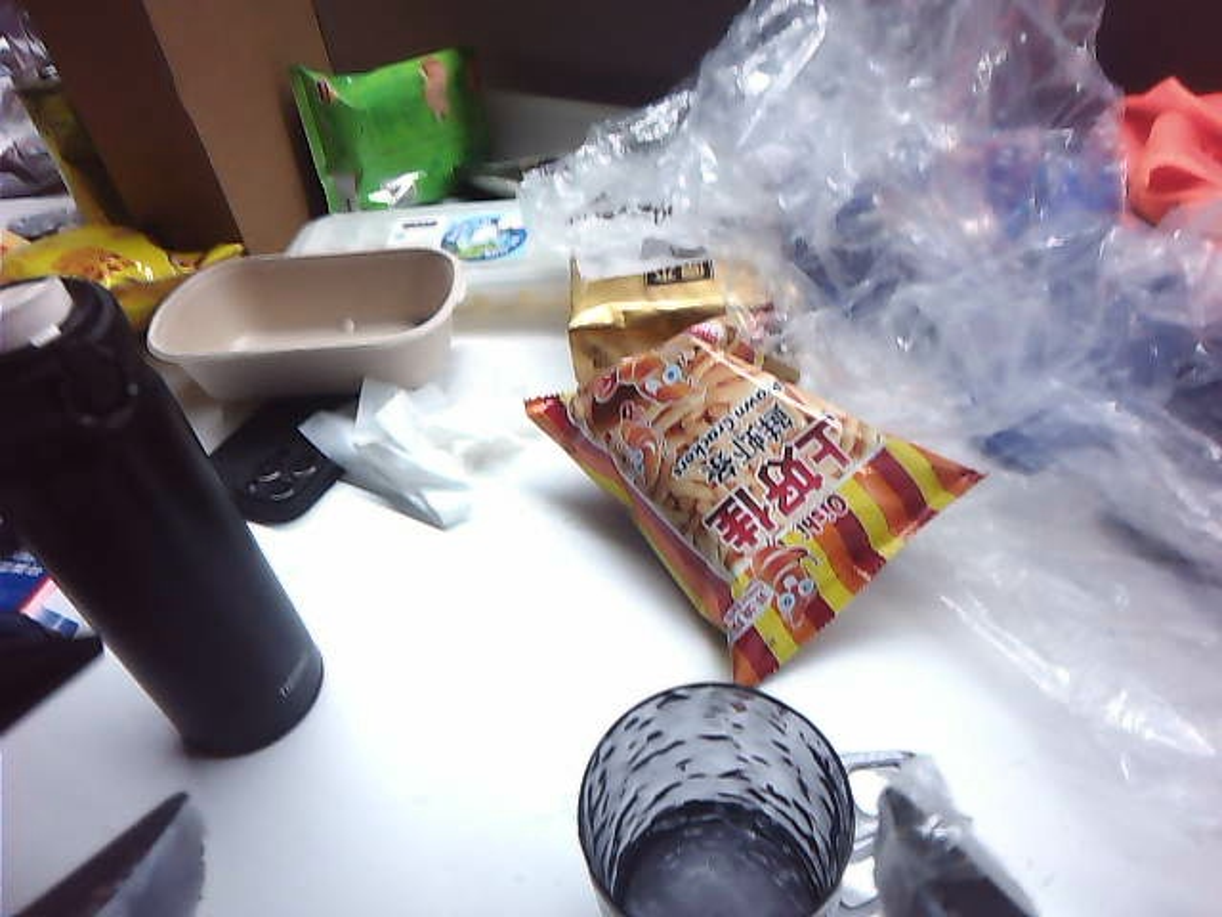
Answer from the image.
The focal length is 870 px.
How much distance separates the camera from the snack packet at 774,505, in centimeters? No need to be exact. 38 centimeters
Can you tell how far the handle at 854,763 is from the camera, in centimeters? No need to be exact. 26 centimeters
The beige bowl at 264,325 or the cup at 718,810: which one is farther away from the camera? The beige bowl
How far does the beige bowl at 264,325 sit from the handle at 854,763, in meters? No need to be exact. 0.49 meters
